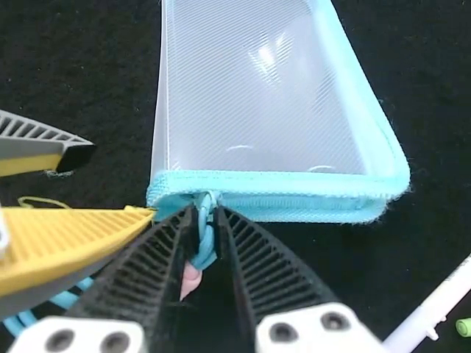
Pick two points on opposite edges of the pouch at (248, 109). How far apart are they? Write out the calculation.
Real span ≈ 14.9 cm
Edges: (156, 108), (383, 112)
Span in the image = √((383 - 156)² + (112 - 108)²) = 227 px
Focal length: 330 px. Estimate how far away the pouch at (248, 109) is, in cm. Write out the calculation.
Distance from the camera = focal length · real span / span in the image = 330 · 14.9 / 227 = 21.7 cm
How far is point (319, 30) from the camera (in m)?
0.262
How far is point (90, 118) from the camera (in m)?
0.226
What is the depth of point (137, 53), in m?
0.248
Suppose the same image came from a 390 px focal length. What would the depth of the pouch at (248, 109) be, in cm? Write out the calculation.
Distance from the camera = focal length · real span / span in the image = 390 · 14.9 / 227 = 25.6 cm
